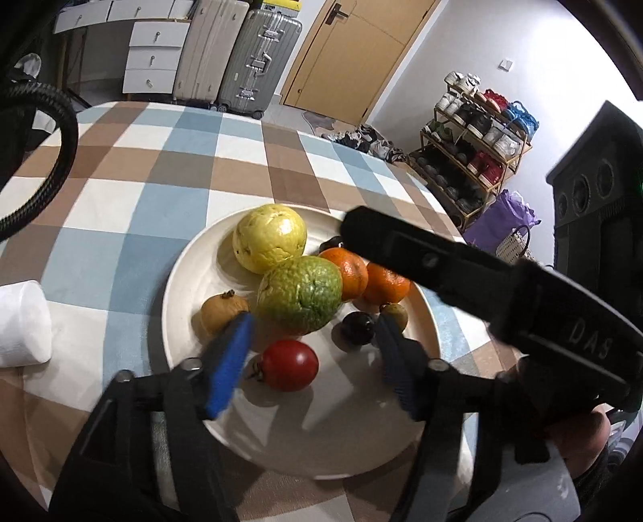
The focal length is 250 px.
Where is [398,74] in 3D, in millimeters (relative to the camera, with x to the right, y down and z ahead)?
(1034, -2227, 2373)

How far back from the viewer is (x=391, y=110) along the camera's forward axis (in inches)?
102.30

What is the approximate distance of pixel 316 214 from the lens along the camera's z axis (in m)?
0.248

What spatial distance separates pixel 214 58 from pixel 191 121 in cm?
145.1

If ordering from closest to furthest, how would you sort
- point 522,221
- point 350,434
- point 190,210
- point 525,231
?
point 350,434, point 190,210, point 525,231, point 522,221

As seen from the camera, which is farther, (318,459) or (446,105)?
(446,105)

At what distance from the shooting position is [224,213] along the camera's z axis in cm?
23.5

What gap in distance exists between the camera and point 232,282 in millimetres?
185

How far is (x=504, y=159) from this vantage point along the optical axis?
1.252m

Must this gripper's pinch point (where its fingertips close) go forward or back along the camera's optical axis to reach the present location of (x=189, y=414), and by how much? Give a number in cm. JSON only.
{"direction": "back", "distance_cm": 7.8}

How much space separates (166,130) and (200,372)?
35.8 centimetres

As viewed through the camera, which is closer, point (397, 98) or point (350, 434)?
point (350, 434)

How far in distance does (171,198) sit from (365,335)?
221 mm

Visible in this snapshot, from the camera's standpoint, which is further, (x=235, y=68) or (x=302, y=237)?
(x=235, y=68)

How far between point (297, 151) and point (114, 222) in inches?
11.88

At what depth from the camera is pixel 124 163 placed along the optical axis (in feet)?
0.707

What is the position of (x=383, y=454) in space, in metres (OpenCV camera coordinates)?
(0.045, 0.132, 0.120)

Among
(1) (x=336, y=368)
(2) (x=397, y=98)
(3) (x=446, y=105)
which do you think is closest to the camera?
(1) (x=336, y=368)

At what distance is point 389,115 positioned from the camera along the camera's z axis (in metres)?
2.633

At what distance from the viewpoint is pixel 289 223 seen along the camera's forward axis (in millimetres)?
178

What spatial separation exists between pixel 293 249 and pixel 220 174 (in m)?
0.161

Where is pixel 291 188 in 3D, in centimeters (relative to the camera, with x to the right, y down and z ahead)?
(-2.9, -8.3, 31.0)

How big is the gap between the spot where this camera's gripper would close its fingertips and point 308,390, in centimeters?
6.7

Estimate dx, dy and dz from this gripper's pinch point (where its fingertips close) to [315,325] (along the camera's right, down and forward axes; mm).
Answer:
(1, 10, 23)

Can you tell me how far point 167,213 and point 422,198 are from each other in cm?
50.0

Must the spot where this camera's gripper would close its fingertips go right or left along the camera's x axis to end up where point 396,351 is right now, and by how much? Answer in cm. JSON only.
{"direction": "right", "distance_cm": 3.7}

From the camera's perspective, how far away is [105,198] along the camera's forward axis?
17.8cm
